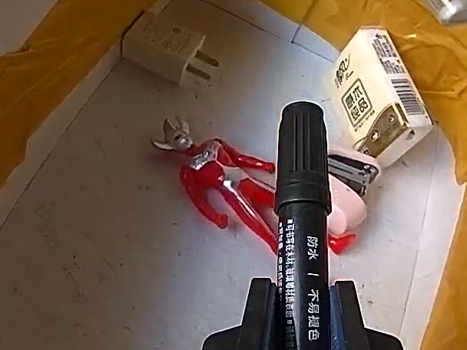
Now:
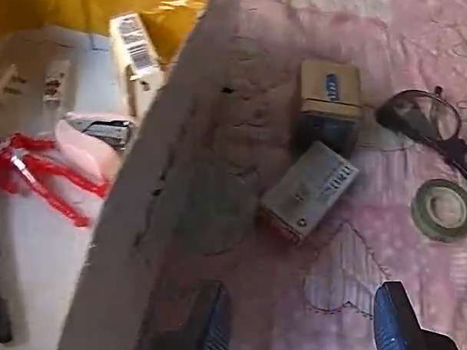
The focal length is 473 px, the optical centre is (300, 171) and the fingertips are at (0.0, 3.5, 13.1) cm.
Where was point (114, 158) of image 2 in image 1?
[362, 212]
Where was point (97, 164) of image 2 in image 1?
[344, 216]
